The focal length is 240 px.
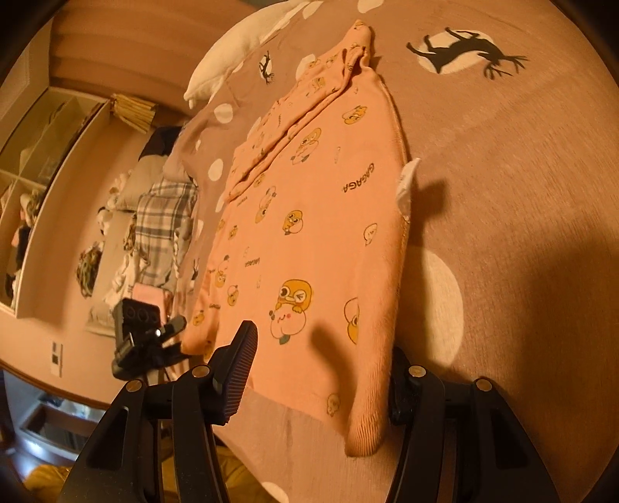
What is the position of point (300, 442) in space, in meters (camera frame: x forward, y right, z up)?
(0.113, -0.005, -0.104)

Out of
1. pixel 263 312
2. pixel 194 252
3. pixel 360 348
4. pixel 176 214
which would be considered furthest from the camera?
pixel 176 214

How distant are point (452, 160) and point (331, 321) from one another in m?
0.101

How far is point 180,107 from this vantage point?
1295 millimetres

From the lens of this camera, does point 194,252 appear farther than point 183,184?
No

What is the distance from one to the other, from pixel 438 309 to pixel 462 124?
9.1cm

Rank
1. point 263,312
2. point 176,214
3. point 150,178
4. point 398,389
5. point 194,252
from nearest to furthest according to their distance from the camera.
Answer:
point 398,389 < point 263,312 < point 194,252 < point 176,214 < point 150,178

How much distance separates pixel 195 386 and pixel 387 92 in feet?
0.674

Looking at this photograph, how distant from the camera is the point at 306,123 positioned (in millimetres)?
241

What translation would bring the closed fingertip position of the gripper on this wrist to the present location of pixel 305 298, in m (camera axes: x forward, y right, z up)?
(0.016, -0.004, 0.017)

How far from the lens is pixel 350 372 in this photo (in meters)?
0.102

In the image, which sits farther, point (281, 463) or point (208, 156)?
point (208, 156)

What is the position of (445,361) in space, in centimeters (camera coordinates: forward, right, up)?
(7.1, 4.9, -3.4)

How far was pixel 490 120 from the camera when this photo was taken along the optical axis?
0.236 feet

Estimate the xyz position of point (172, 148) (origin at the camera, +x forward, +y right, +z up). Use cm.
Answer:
(121.0, -87.7, 75.4)

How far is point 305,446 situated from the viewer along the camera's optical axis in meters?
0.110

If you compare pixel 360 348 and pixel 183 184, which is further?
pixel 183 184

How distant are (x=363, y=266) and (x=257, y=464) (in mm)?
172

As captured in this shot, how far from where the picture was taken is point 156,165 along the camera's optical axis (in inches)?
46.41

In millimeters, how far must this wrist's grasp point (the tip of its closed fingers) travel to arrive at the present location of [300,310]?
20

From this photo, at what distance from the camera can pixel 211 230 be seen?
0.487m

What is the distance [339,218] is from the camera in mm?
141

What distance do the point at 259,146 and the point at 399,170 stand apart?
12.56 inches

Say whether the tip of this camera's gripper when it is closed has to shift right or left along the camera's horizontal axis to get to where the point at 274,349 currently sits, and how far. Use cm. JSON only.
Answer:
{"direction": "left", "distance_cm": 2.5}

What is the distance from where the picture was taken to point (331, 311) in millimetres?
125

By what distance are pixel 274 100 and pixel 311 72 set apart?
0.544ft

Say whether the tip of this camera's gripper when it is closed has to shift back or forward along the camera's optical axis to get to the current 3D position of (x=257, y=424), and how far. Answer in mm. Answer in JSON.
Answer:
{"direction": "forward", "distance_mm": 23}
